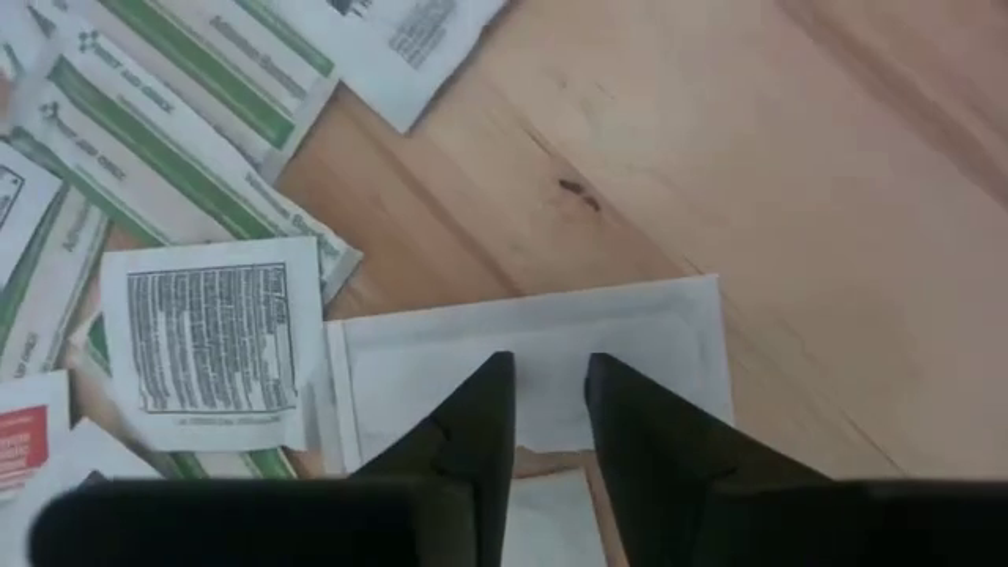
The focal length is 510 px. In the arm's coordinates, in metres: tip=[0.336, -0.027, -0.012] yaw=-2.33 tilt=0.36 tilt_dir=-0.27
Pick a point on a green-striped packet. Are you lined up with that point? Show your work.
Green-striped packet: pixel (40, 298)
Going straight down, the gripper lands at: (554, 370)
Error right in the picture ≈ -0.125 m
Error up in the picture ≈ 0.014 m
Picture right, in the arm's axes = (cos(yaw), sin(yaw)) = (cos(-2.33), sin(-2.33)) = (-0.688, -0.725)
Picture up, in the arm's axes = (-sin(yaw), cos(yaw)) = (0.725, -0.688)
Move = error right × picture right + error up × picture up = -0.125 × (-0.688, -0.725) + 0.014 × (0.725, -0.688) = (0.096, 0.081) m
Target = tip + move = (0.336, -0.027) + (0.096, 0.081) = (0.432, 0.054) m
Distance to move = √(0.096² + 0.081²) = 0.126 m
Lined up (within 0.02 m)? 0.126 ≥ 0.02, so no
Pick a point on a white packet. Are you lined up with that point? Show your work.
White packet: pixel (211, 306)
Going straight down, the gripper lands at: (554, 370)
Error right in the picture ≈ -0.076 m
Error up in the picture ≈ 0.013 m
Picture right, in the arm's axes = (cos(yaw), sin(yaw)) = (cos(-2.33), sin(-2.33)) = (-0.688, -0.725)
Picture up, in the arm's axes = (-sin(yaw), cos(yaw)) = (0.725, -0.688)
Move = error right × picture right + error up × picture up = -0.076 × (-0.688, -0.725) + 0.013 × (0.725, -0.688) = (0.062, 0.046) m
Target = tip + move = (0.336, -0.027) + (0.062, 0.046) = (0.398, 0.019) m
Distance to move = √(0.062² + 0.046²) = 0.077 m
Lined up (within 0.02 m)? 0.077 ≥ 0.02, so no
